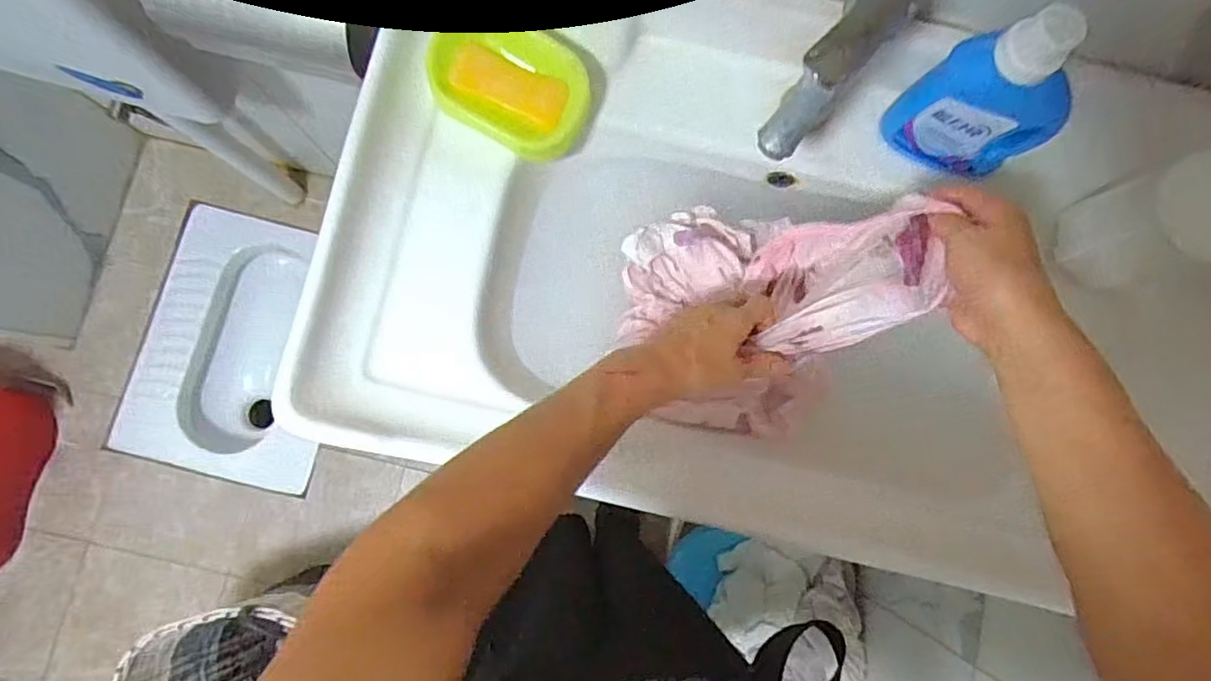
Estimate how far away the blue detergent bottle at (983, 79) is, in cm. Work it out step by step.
Edge pixels: (883, 141), (1087, 30)
Actual span ≈ 19.4 cm
Span in the image = √((1087 − 883)² + (141 − 30)²) = 232 px
Focal length ≈ 610 px
Depth = focal length × actual span / span in the image = 610 × 19.4 / 232 = 51.0 cm
